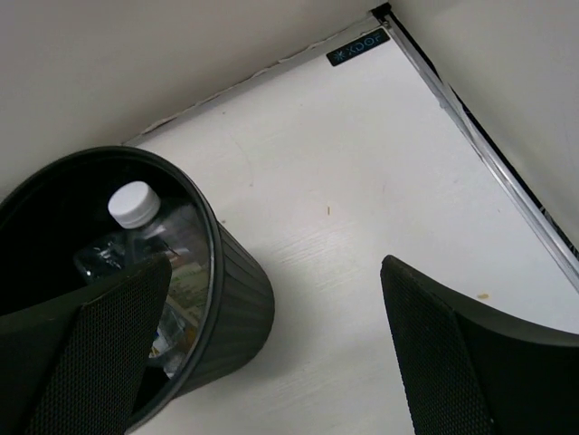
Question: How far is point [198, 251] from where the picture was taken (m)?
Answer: 0.324 m

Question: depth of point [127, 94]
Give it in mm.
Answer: 584 mm

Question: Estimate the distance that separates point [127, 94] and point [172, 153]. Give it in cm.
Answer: 11.7 cm

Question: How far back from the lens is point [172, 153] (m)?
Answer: 0.628 m

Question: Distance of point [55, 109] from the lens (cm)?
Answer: 55.6 cm

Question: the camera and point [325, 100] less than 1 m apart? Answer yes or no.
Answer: yes

